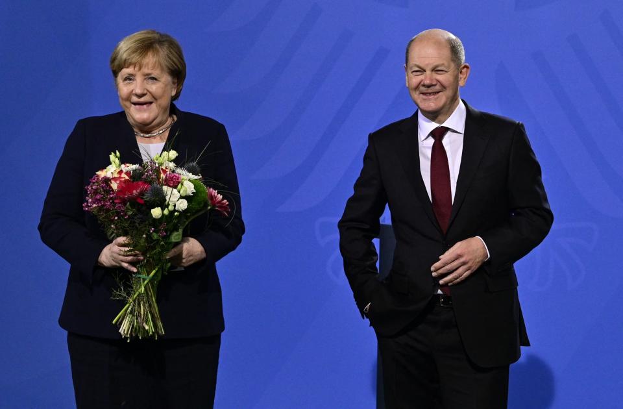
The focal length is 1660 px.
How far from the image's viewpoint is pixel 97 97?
28.4 ft

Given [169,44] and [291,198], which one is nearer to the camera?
[169,44]

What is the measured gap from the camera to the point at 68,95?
28.3ft

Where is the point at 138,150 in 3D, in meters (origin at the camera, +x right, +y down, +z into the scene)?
(-0.56, -0.18, 5.41)

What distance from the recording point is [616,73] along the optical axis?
742cm

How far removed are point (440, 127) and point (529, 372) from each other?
2.66 metres

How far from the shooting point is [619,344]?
24.8 ft

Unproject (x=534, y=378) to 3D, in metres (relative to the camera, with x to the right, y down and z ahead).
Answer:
(1.06, 0.83, 7.91)

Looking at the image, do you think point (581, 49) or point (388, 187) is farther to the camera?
point (581, 49)

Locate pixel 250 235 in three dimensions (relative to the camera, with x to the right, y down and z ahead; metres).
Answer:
(-0.30, 0.15, 8.35)

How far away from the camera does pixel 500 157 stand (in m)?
5.38

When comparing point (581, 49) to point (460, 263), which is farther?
point (581, 49)

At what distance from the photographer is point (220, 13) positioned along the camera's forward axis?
8.29 m

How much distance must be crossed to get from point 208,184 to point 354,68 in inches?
107

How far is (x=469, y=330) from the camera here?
5281 mm

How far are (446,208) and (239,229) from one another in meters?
0.70

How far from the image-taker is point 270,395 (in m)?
8.50

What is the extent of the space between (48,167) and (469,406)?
387cm

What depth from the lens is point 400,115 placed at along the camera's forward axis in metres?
8.00

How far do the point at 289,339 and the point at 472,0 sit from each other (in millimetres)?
1968

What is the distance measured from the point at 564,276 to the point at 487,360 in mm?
2430
